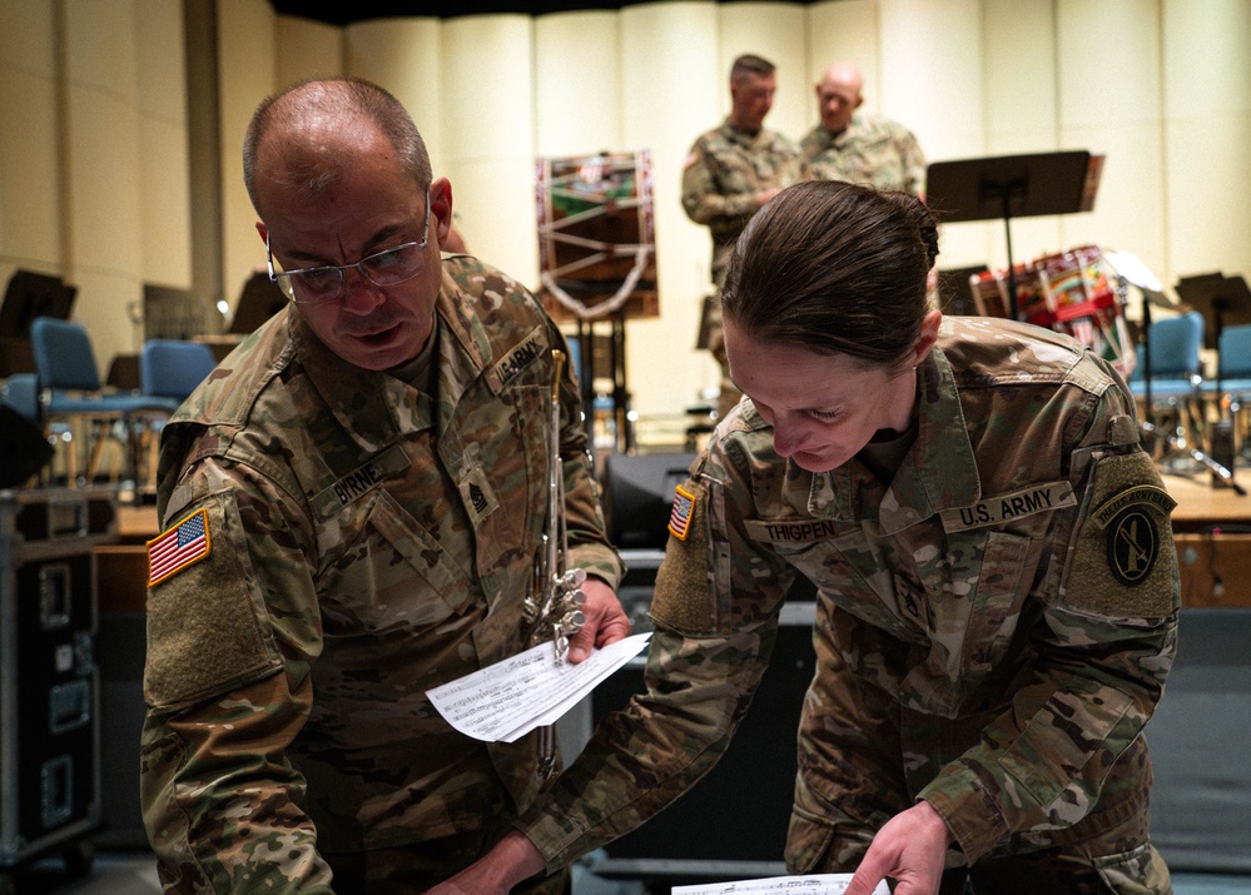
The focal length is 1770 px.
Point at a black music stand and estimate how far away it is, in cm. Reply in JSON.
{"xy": [1013, 190], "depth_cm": 417.2}
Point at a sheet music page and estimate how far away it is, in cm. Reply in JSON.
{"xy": [526, 690], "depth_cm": 185.9}
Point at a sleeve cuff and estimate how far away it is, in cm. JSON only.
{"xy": [968, 813], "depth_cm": 170.5}
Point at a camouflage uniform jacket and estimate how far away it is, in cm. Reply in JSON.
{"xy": [918, 603], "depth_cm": 185.1}
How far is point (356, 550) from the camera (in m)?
1.882
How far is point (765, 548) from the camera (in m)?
1.888
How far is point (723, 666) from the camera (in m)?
1.884
